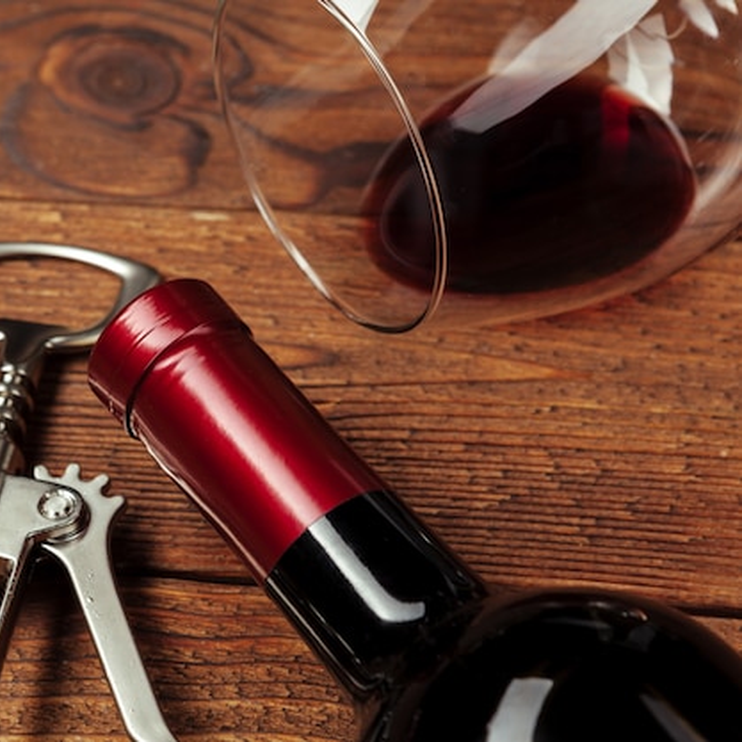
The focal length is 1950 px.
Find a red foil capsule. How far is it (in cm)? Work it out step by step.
Location: (225, 419)
Opposite edges: (125, 308), (314, 522)
Size in the image = √((314 - 125)² + (522 - 308)²) = 286 px
True size ≈ 5.6 cm
Depth = focal length · true size / size in the image = 1950 · 5.6 / 286 = 38.2 cm
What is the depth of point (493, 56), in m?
0.48
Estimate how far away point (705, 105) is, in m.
0.46
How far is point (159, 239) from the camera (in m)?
0.52
